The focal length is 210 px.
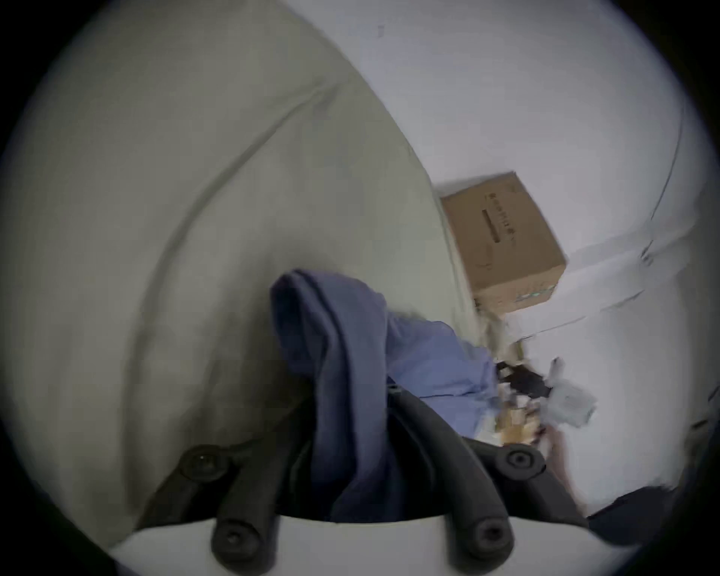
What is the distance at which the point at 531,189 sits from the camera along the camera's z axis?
951mm

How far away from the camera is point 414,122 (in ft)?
2.345

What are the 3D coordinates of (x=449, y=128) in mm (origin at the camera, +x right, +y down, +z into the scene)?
(399, -720, 724)

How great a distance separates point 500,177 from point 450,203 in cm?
35.1

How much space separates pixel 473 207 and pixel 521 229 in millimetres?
315

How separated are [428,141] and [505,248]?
0.622 metres

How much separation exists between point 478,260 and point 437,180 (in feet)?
1.566

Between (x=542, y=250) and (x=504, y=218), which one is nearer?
(x=542, y=250)

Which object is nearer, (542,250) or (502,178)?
(542,250)

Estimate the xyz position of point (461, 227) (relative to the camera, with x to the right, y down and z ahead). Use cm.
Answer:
(55.6, -34.1, 106.0)

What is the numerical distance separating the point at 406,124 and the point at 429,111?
0.119 metres

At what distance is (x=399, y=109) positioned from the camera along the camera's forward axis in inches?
26.09

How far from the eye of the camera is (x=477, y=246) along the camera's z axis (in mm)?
966

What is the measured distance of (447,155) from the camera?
2.823 feet

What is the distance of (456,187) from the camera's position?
1.035 meters

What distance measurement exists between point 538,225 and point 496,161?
39.7cm

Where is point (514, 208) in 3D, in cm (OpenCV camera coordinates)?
(81.2, -42.4, 88.4)

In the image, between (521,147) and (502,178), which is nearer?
(521,147)

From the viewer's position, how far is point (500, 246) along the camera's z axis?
2.915ft

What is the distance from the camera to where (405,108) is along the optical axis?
0.658 metres

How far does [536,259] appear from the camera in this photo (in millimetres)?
748
